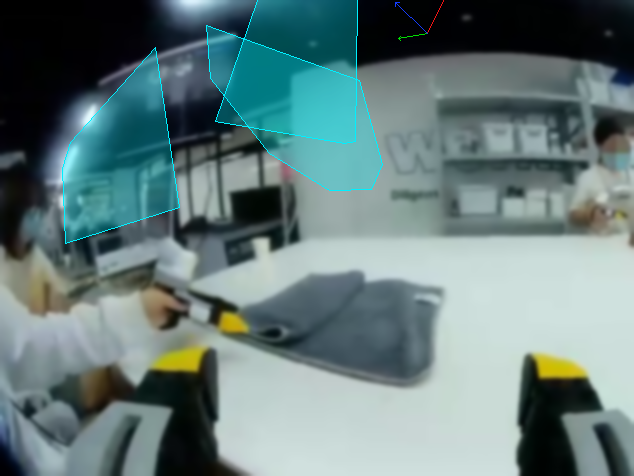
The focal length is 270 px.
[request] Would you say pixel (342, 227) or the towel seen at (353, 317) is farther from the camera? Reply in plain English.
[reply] Given pixel (342, 227) and the towel seen at (353, 317), the farther one from the lens is pixel (342, 227).
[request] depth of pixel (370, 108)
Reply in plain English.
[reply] The image puts pixel (370, 108) at a depth of 2.79 metres.
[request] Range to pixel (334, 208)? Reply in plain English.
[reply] In camera coordinates, pixel (334, 208) has a depth of 3.13 metres.
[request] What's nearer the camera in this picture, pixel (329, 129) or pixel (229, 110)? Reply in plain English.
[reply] When pixel (329, 129) and pixel (229, 110) are compared by distance to the camera, the closer is pixel (229, 110).
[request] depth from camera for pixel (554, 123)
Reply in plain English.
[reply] The distance from the camera to pixel (554, 123) is 1.82 metres.
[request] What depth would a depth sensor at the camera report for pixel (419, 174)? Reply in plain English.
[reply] Along the camera's viewing axis, pixel (419, 174) is 2.69 metres out.
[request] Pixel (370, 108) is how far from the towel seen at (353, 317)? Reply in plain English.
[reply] As the crow flies, the towel seen at (353, 317) to pixel (370, 108) is 2.88 metres.
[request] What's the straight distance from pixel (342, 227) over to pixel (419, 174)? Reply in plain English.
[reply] The distance of pixel (342, 227) from pixel (419, 174) is about 1.08 metres.
